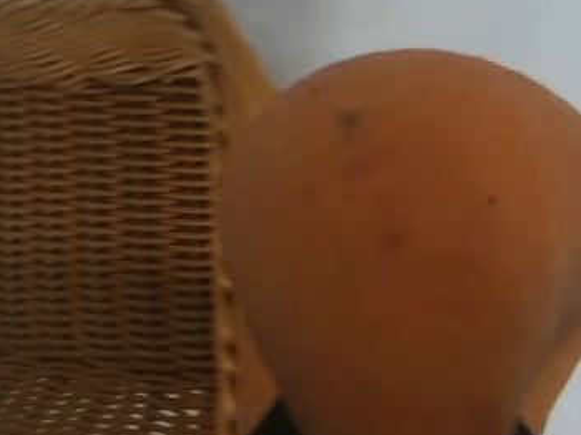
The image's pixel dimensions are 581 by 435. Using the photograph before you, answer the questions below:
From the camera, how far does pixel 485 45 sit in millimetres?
303

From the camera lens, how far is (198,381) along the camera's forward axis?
13.34 inches

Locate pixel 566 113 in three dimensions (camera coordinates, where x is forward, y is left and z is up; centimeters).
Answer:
(29.4, -9.8, 3.7)

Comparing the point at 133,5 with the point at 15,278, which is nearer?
the point at 133,5

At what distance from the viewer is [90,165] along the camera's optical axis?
34.5 cm

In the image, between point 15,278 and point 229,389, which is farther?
point 15,278

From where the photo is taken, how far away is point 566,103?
29.4cm

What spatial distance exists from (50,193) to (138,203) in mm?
39

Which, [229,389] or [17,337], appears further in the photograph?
[17,337]

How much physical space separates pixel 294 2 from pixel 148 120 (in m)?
0.07

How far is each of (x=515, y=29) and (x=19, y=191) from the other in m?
0.21

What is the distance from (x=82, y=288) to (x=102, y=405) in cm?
4.9

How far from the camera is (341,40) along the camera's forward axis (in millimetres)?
322

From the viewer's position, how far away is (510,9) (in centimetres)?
29.9

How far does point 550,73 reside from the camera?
29.6 cm

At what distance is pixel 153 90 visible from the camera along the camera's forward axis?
32.9 centimetres

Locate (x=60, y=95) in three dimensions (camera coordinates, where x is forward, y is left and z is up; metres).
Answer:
(0.344, 0.089, 0.048)

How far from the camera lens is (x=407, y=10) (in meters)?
0.31

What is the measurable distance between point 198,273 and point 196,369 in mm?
38

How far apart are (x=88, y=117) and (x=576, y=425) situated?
21.8cm

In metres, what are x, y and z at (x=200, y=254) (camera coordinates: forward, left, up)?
(0.334, 0.034, -0.014)
